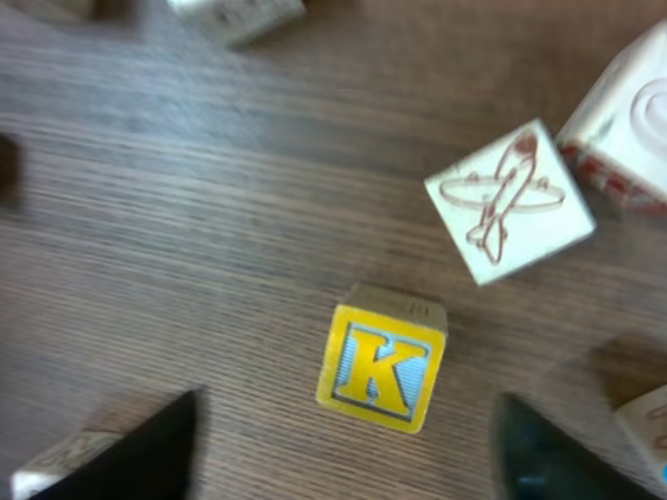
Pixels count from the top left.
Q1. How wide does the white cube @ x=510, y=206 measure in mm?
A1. about 30 millimeters

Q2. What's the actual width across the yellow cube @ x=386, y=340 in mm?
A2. about 29 millimeters

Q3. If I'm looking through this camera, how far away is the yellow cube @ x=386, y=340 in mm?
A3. about 117 millimeters

